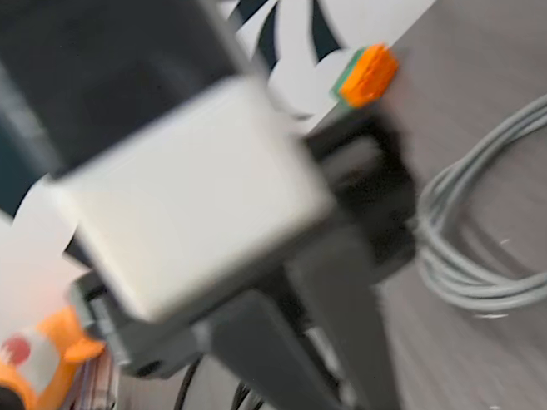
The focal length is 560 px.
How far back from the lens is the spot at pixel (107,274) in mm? 82 mm
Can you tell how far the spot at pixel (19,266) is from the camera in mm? 822 mm
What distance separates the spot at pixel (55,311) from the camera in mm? 849 mm
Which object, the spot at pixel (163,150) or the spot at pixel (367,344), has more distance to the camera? the spot at pixel (367,344)
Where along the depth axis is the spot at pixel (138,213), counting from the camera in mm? 80 mm
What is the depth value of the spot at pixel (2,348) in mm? 744 mm
